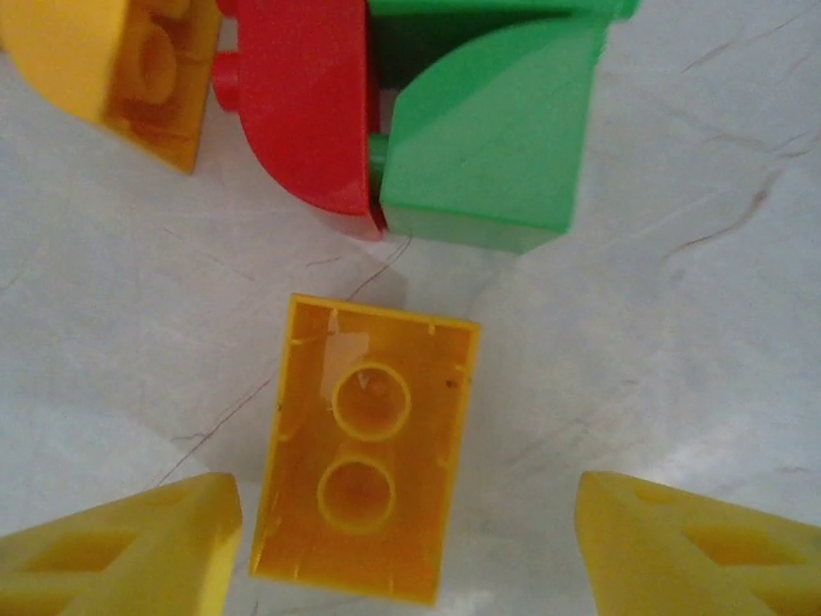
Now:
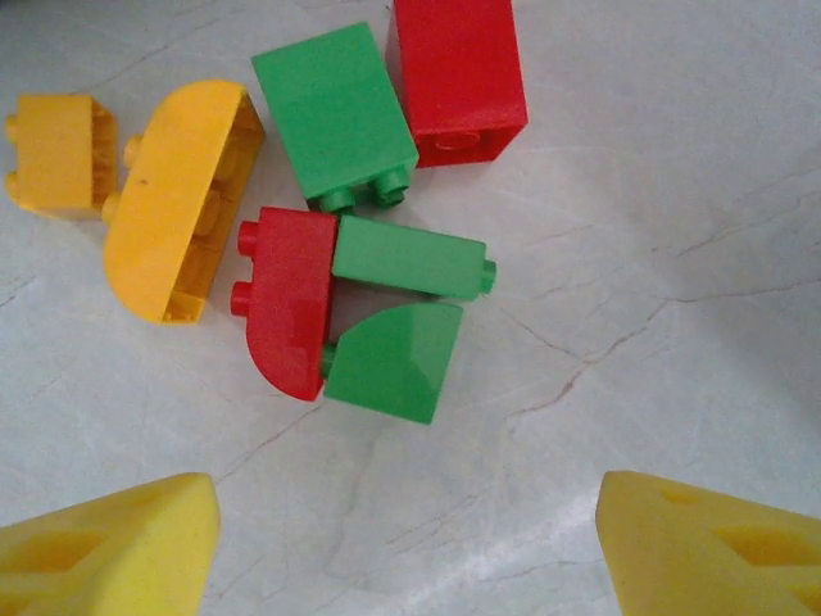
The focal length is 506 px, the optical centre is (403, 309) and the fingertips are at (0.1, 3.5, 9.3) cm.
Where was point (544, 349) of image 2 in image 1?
[715, 144]
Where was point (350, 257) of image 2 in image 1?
out of view
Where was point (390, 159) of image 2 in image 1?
out of view
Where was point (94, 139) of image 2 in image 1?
out of view
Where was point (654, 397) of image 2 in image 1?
out of view
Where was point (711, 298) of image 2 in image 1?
out of view
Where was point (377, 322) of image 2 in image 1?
[456, 60]
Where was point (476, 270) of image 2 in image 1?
out of view
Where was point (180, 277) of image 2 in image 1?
[131, 57]
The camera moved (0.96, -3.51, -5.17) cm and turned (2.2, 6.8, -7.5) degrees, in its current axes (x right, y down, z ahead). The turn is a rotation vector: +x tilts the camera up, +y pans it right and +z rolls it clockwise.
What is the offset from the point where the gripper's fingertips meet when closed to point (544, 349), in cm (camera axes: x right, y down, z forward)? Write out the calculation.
In image 1: (715, 144)
Lens distortion: small
With the camera's turn undone = (715, 144) rotated by (-2.2, -6.8, 7.5) degrees = (651, 210)
Parallax in y = 210 - 349 = -139 px
Pixels from centre = 210 - 309 = -99 px
Depth = (focal length * move down - pixels from centre * move ahead) / parallax = (506 * (-3.51) - (-99) * (-5.17)) / (-139) = (-1776.06 - 511.83) / (-139) = -2287.89 / (-139) = 16.5 cm
Right of the camera = (x - centre x) * depth / focal length = (544 - 403) * 16.5 / 506 = 4.6 cm
Down from the camera = (y - centre y) * depth / focal length = (349 - 309) * 16.5 / 506 = 1.3 cm
Offset = (right, down, depth) - fingertips = (4.6, 1.3, 16.5) - (0.1, 3.5, 9.3) = (4.5, -2.2, 7.2) cm
Between the fingers? no
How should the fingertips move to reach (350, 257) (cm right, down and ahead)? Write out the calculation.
In image 1: out of view, so can't triangulate
Estimated depth: about 12.7 cm
Right of the camera = (x - centre x) * depth / focal length = (350 - 403) * 12.7 / 506 = -1.3 cm
Down from the camera = (y - centre y) * depth / focal length = (257 - 309) * 12.7 / 506 = -1.3 cm
Offset = (right, down, depth) - fingertips = (-1.3, -1.3, 12.7) - (0.1, 3.5, 9.3) = (-1.4, -4.8, 3.4) cm
Between the fingers? no
